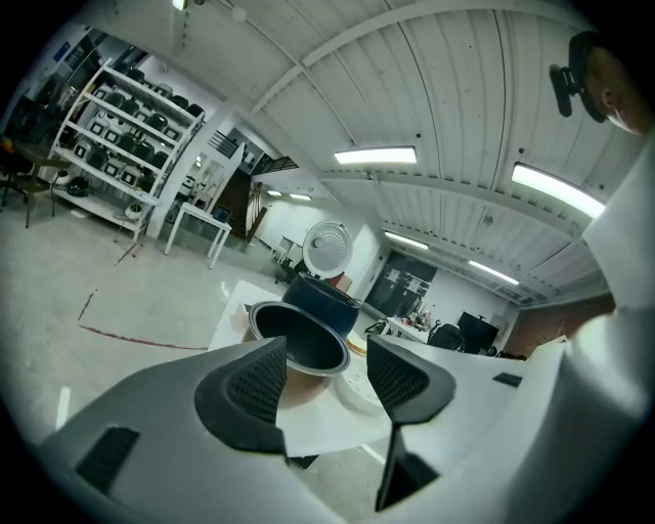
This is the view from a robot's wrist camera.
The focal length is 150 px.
Along the viewing direction, how far away is the pot seen at (303, 337) (m)?
0.4

Along the viewing direction, how far away is the spot at pixel (377, 192) (m)?
3.1

Along the viewing direction, how far away is the spot at pixel (453, 344) (m)?
1.9

Along the viewing direction, how far away is the spot at pixel (447, 344) (m)?
2.0

Along the viewing direction, how far away is the spot at pixel (333, 226) (m)?
0.7

Along the viewing direction, how far away is the spot at pixel (409, 137) (m)?
1.5

Looking at this photo, what's the depth of the spot at pixel (322, 186) (m)?
3.7

